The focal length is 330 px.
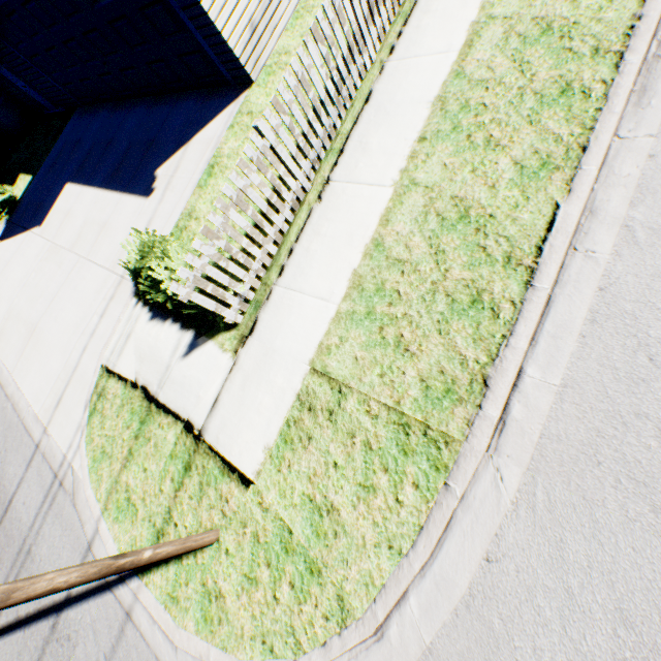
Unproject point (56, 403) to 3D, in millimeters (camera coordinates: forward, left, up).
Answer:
(6594, 5471, -1453)

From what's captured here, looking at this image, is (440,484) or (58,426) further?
(58,426)

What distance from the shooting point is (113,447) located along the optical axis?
17.4 ft

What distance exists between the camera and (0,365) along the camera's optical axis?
8375 millimetres

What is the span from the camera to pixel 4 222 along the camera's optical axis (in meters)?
11.9

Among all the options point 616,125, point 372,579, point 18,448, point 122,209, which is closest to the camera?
point 372,579

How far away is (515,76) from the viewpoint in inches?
161

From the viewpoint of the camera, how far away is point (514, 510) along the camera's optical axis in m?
2.85

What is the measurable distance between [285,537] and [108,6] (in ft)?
34.5

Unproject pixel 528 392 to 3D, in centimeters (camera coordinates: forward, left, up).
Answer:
(309, -185, -58)

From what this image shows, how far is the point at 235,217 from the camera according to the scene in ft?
14.2

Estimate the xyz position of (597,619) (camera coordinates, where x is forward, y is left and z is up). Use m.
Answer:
(2.43, -1.97, -2.13)

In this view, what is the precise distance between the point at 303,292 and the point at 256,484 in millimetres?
2488

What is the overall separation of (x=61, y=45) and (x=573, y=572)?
49.3ft

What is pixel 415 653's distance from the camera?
283 centimetres

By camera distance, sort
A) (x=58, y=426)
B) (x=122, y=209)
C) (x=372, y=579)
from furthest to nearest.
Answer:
(x=122, y=209) > (x=58, y=426) > (x=372, y=579)

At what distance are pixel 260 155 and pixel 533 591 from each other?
536 cm

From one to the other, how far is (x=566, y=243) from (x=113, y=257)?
8466 mm

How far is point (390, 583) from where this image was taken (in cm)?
300

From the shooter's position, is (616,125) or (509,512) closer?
(509,512)

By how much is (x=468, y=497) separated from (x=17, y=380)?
9758mm

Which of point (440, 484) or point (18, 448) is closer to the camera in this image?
point (440, 484)

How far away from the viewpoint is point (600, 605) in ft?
8.04
